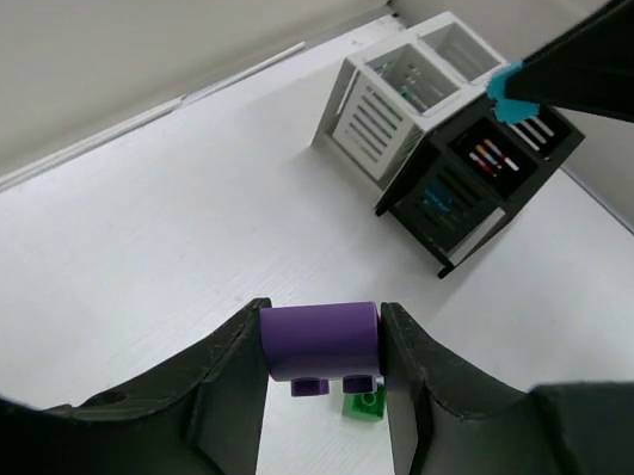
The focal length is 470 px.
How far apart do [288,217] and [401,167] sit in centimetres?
12.9

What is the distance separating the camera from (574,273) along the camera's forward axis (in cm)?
57.9

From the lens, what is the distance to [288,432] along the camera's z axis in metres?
0.391

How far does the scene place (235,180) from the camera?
19.78 inches

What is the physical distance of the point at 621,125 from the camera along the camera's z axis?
0.658 m

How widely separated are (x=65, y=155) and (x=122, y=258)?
0.126 metres

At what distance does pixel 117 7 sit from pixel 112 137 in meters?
0.125

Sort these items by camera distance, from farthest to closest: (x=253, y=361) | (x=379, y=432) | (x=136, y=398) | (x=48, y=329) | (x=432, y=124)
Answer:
(x=432, y=124), (x=379, y=432), (x=48, y=329), (x=253, y=361), (x=136, y=398)

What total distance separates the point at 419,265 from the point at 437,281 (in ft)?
0.086

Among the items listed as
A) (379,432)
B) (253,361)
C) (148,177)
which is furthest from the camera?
(148,177)

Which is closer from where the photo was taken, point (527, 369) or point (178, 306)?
point (178, 306)

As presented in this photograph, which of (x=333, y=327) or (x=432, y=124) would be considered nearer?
(x=333, y=327)

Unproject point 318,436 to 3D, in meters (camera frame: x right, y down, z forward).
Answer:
(0.001, 0.172, 0.396)

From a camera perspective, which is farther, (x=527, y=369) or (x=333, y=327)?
(x=527, y=369)

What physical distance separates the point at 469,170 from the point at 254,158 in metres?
0.233

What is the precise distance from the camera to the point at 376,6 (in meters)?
0.764

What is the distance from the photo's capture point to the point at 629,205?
70.3 centimetres

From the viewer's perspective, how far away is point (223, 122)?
0.538m

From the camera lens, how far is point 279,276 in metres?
0.462

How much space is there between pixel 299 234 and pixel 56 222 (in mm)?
223

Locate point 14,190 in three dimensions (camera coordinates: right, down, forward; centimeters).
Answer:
(-27.0, -4.2, 43.2)

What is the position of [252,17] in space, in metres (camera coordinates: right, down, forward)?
(-0.075, -0.258, 0.563)

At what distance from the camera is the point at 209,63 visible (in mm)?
569
